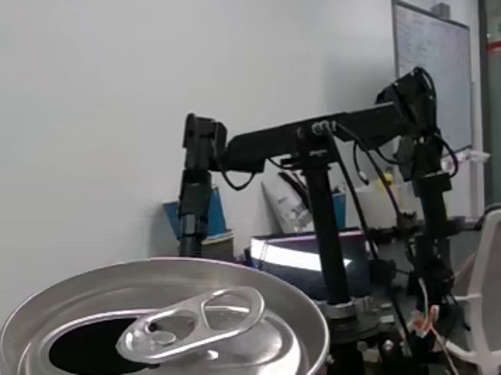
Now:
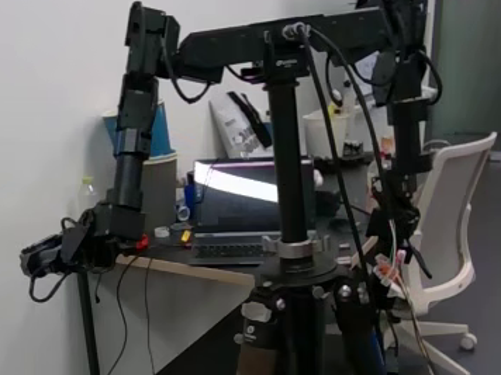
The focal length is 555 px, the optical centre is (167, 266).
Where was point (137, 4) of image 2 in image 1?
[191, 115]
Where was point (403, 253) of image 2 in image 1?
[436, 308]
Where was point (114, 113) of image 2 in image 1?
[174, 200]
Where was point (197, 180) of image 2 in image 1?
[254, 255]
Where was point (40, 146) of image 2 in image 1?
[107, 232]
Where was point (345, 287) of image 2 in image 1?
[388, 341]
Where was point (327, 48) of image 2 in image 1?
[352, 138]
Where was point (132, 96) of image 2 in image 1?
[191, 188]
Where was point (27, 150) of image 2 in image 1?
[96, 237]
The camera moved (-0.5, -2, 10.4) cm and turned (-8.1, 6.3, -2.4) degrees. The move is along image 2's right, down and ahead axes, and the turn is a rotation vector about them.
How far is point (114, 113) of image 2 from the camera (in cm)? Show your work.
In image 1: (174, 200)
Lens distortion: small
Corrected for the turn = (174, 200) rotated by (8.1, -6.3, 2.4) degrees = (117, 117)
Shift in y = 117 - 113 = 4 px, too small to triangulate
Depth: about 178.2 cm
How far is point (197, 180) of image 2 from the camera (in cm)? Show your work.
In image 1: (254, 255)
Lens distortion: small
Corrected for the turn = (254, 255) rotated by (8.1, -6.3, 2.4) degrees = (195, 179)
Shift in x = 195 - 197 = -2 px, too small to triangulate
Depth: about 167.1 cm
